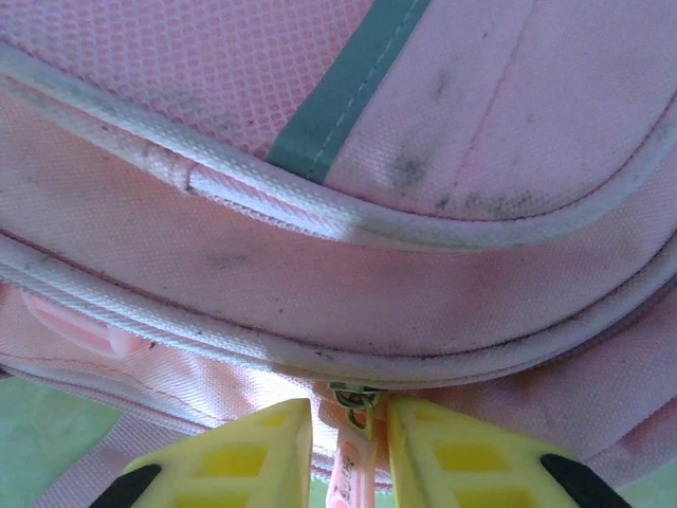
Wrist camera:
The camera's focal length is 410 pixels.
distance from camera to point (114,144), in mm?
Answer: It's about 63mm away.
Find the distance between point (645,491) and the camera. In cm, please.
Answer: It's about 13.6cm away.
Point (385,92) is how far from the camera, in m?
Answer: 0.069m or so.
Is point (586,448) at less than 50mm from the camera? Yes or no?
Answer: no
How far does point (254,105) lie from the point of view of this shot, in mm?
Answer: Depth: 66mm.
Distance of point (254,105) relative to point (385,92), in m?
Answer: 0.022m
